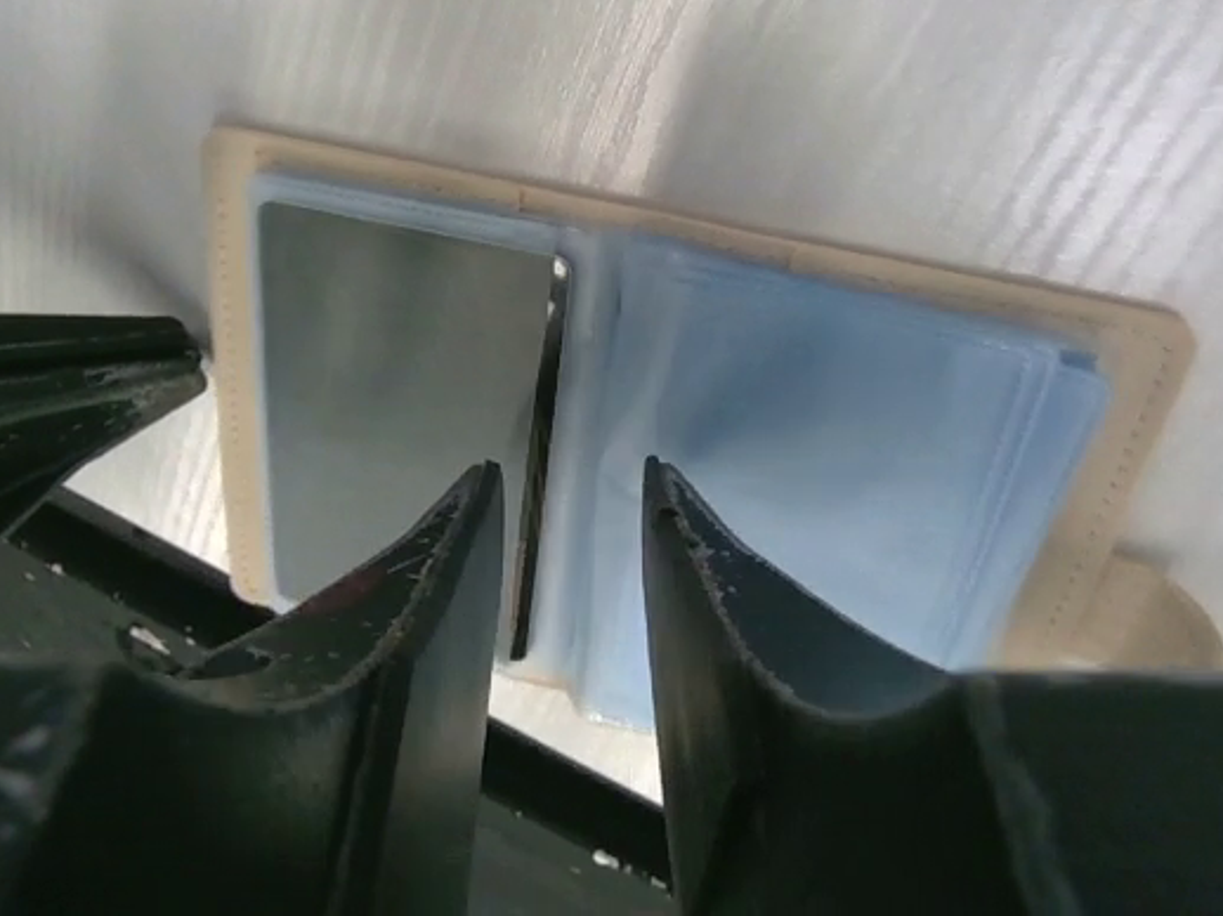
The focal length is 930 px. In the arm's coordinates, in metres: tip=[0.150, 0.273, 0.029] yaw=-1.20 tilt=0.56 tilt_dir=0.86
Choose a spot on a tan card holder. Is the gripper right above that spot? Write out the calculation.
Tan card holder: pixel (1122, 402)
Where the gripper would land: (593, 447)
Error right in the image ≈ 0.080 m
Error up in the image ≈ 0.018 m
Image right, in the arm's axes = (cos(yaw), sin(yaw)) = (cos(-1.20), sin(-1.20)) = (0.362, -0.932)
Image up, in the arm's axes = (-sin(yaw), cos(yaw)) = (0.932, 0.362)
Move = error right × image right + error up × image up = 0.080 × (0.362, -0.932) + 0.018 × (0.932, 0.362) = (0.046, -0.068) m
Goal = tip + move = (0.150, 0.273) + (0.046, -0.068) = (0.196, 0.205) m
Length of the move = √(0.046² + (-0.068)²) = 0.082 m
Lined up (within 0.02 m)? 0.082 ≥ 0.02, so no
